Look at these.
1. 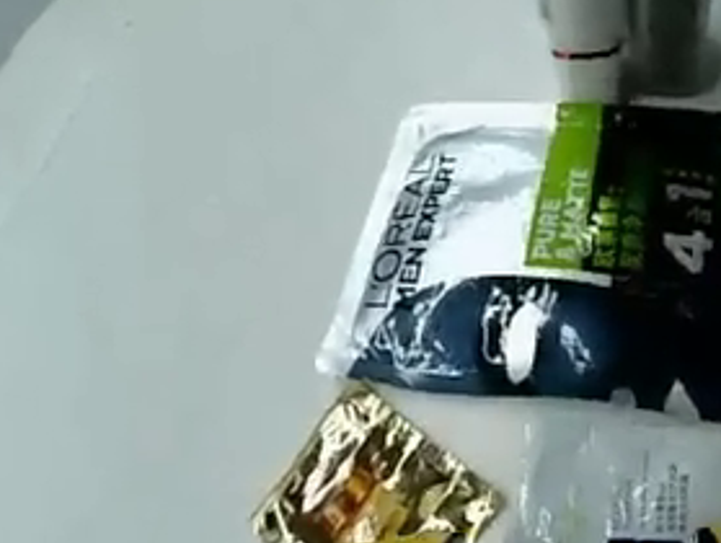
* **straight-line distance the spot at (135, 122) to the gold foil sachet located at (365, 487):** 29cm
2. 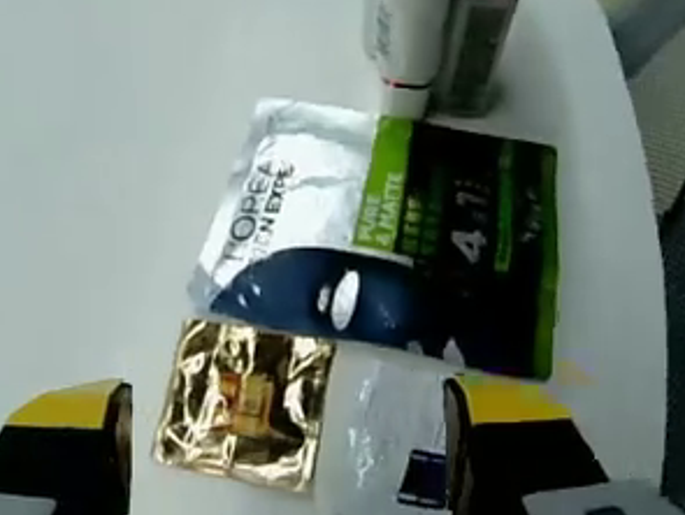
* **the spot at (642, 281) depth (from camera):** 21cm
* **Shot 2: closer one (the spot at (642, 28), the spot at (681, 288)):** The spot at (681, 288)
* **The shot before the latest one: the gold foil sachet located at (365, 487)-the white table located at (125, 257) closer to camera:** The gold foil sachet
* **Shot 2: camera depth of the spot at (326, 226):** 22cm
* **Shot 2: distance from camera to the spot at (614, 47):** 28cm
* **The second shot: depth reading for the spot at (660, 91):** 27cm
